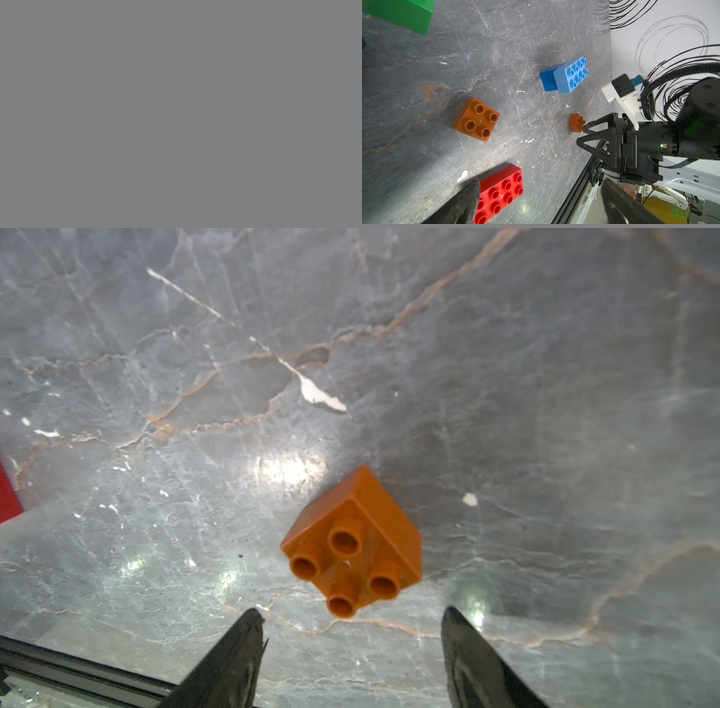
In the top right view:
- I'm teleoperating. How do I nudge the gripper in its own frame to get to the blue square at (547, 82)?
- Right 1.4 centimeters, then up 3.6 centimeters, then forward 14.7 centimeters
